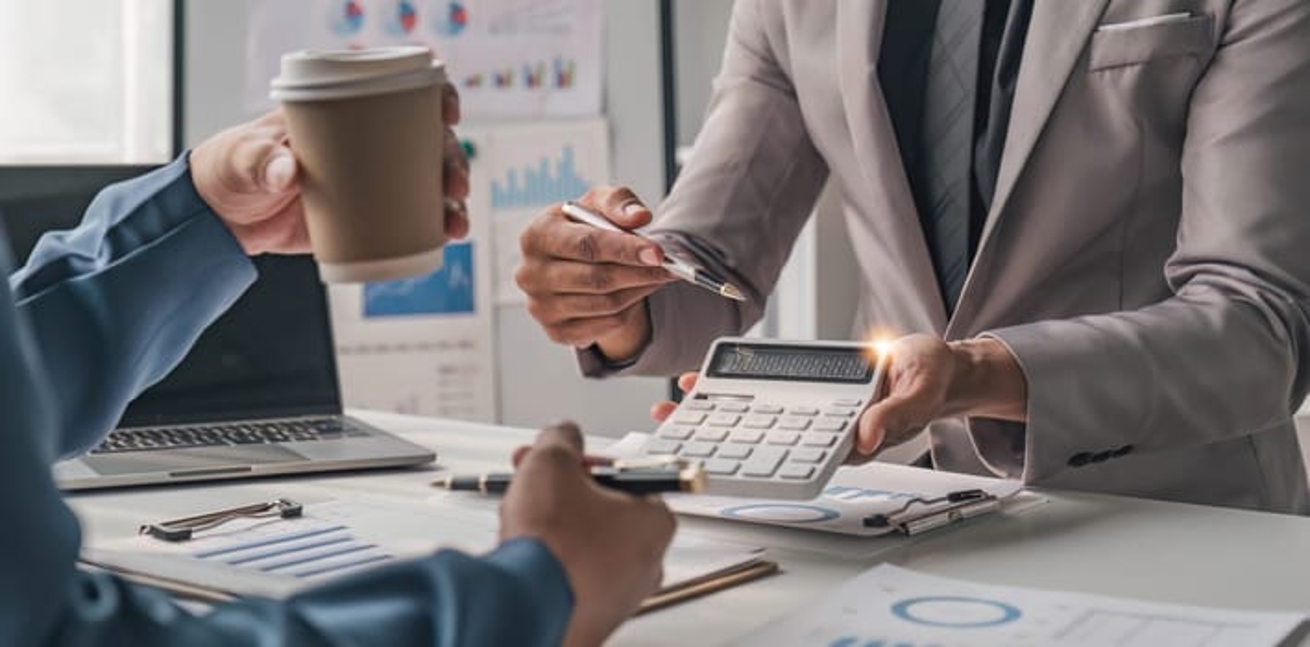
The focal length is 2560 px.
Which of the white paper coffee cup at (368, 158) and the silver pen at (667, 257) is the camera farther from?
Answer: the silver pen
Find the depth of the spot at (1207, 63).
Answer: 1.69 meters
Taking depth into account, what's the distance between the pen held in hand at (599, 476) and the clipboard at (645, 605)?
Answer: 0.11 meters
camera to the clipboard at (645, 605) distance pls
Answer: 1.28 meters
depth of the pen held in hand at (599, 476)
Answer: 1.20 meters
What is the Euclidean distance between the silver pen at (667, 257) and the spot at (786, 468)?
Answer: 0.29 meters
Would you say the spot at (161, 244) lies more than 0.82 meters from where the camera is? Answer yes or no.
Answer: yes
